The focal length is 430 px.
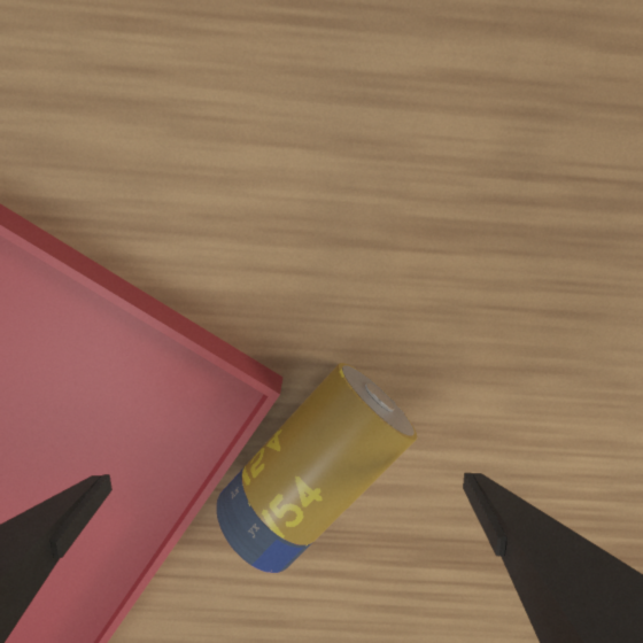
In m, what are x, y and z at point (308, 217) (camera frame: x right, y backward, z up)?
(-0.004, -0.136, 0.033)

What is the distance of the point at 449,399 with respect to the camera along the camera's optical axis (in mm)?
152

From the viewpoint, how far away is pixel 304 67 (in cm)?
12.6

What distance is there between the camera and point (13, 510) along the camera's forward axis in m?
0.157

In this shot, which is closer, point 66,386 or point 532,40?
point 532,40

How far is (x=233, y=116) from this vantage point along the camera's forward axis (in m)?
0.129

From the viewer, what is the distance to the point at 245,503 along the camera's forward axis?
5.11 inches

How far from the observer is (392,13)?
12.3 cm

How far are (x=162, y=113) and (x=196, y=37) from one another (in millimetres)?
23

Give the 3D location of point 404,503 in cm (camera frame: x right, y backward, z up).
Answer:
(3.2, -16.3, -6.9)

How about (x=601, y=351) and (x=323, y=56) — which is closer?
(x=323, y=56)

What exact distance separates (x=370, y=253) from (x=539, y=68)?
73 mm

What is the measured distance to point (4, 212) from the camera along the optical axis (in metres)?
0.129

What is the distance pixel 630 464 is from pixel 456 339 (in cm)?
8.5

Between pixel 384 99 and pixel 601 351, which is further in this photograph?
pixel 601 351

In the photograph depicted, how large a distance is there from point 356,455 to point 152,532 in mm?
93

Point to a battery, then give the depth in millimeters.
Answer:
[312, 470], 122 millimeters

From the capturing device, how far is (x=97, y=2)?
0.397 feet
